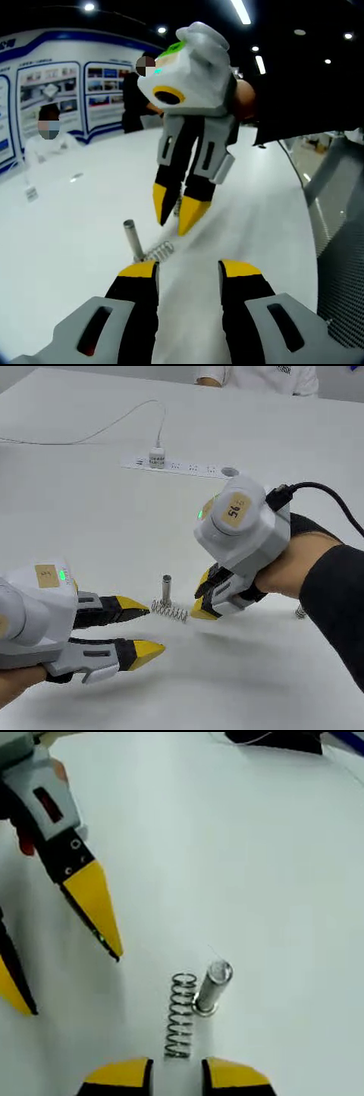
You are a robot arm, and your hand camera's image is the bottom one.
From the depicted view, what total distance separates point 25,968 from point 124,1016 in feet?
0.27

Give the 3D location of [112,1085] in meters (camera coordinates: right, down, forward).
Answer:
(-0.023, 0.056, 0.073)

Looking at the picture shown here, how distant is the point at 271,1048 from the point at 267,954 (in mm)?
68

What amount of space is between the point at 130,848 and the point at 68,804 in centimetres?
11.9

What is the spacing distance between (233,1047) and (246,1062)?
0.042ft

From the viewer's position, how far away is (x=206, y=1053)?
14.4 centimetres

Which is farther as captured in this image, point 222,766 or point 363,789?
point 363,789

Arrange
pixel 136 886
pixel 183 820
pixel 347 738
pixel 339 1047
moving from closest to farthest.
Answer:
pixel 339 1047, pixel 136 886, pixel 183 820, pixel 347 738

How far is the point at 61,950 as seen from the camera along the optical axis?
17.8 cm

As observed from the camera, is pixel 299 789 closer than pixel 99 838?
No

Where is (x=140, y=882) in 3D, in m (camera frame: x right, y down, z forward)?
(-0.034, -0.026, 0.216)

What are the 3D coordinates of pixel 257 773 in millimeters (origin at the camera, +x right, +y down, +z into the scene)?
(114, -217, 354)

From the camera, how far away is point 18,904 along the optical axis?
0.20m

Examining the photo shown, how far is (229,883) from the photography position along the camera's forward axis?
22.0 centimetres

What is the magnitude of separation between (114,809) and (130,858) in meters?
0.09

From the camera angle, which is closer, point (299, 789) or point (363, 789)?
point (299, 789)

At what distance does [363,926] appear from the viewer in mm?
205

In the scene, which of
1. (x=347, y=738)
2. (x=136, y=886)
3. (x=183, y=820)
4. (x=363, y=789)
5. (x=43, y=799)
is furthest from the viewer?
(x=347, y=738)

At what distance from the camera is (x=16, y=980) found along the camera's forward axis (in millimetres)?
116

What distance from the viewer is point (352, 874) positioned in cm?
24.1

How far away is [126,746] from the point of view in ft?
1.30

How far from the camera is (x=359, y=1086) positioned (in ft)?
0.42

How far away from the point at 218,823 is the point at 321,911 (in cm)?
13.7
